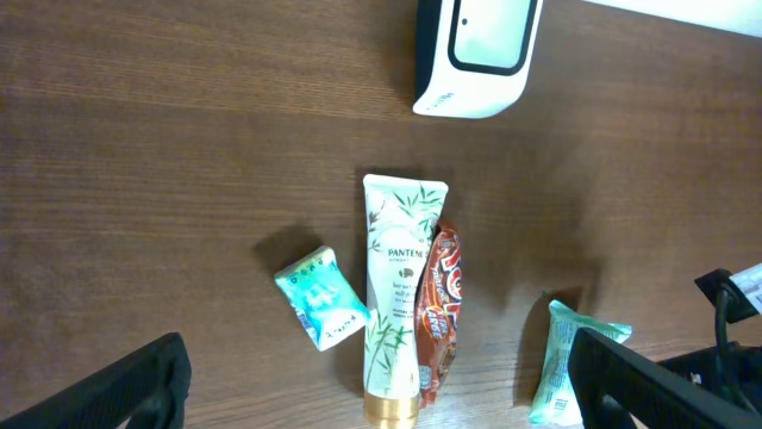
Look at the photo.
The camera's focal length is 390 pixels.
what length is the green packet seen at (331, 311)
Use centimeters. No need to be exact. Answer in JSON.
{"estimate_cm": 7}

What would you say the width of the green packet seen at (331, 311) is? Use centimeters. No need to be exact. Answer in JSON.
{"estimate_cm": 5}

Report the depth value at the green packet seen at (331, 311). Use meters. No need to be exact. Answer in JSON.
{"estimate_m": 0.31}

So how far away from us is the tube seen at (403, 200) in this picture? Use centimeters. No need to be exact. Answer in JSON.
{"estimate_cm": 34}

